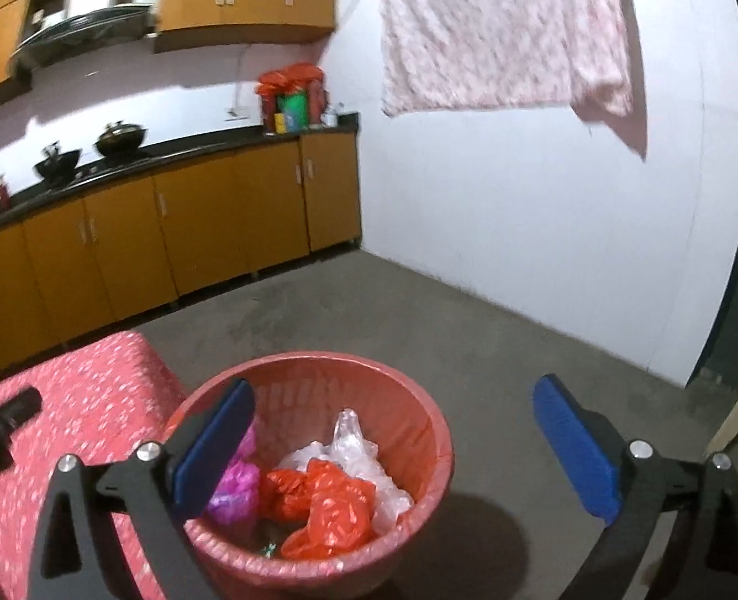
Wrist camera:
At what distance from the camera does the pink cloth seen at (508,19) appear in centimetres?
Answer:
About 87.8 centimeters.
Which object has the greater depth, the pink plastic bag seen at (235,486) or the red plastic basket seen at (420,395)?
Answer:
The red plastic basket.
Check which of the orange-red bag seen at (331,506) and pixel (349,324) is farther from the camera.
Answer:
Pixel (349,324).
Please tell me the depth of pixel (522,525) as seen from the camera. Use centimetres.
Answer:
About 57.5 centimeters.
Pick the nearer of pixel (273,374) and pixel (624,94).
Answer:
Pixel (273,374).
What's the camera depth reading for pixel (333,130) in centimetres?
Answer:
About 172.2 centimeters.
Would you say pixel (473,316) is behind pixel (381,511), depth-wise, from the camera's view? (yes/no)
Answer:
Yes.
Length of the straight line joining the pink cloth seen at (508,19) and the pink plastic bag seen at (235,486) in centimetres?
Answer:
About 152.1 centimeters.
